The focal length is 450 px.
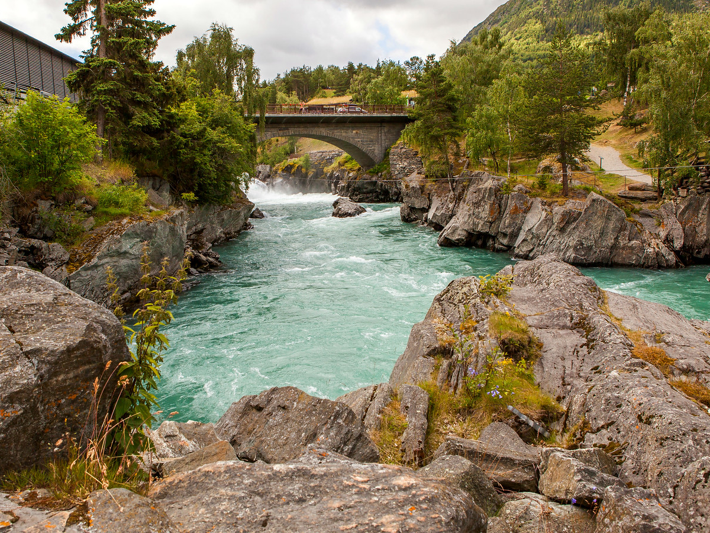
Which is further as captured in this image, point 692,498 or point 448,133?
point 448,133

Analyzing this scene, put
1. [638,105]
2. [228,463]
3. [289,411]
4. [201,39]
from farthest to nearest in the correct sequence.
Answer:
[638,105], [201,39], [289,411], [228,463]

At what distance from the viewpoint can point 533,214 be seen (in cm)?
2576

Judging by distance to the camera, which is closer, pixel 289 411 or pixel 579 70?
pixel 289 411

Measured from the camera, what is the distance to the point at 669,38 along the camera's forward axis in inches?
1769

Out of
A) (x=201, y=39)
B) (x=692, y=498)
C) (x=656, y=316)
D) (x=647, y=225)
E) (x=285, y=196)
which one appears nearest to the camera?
(x=692, y=498)

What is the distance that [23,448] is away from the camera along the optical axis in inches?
115

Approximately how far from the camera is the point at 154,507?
264 centimetres

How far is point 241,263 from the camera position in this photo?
23.3 metres

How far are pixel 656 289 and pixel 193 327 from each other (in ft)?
58.1

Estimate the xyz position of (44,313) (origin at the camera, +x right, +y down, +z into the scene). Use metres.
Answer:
(-2.53, 0.38, 3.44)

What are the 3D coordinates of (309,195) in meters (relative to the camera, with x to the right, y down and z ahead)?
(-6.66, -10.01, 63.65)

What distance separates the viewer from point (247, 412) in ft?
20.9

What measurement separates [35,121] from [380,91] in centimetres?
5980

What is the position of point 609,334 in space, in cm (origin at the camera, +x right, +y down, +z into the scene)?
(377, 101, 720)

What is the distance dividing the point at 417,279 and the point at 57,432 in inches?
709

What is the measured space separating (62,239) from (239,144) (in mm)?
16316

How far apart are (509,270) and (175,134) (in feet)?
59.3

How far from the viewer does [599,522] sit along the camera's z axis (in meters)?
3.49

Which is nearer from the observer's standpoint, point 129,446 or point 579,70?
point 129,446

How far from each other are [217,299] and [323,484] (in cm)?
1500

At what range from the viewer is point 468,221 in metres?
28.8

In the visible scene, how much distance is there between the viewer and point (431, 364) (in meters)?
7.96
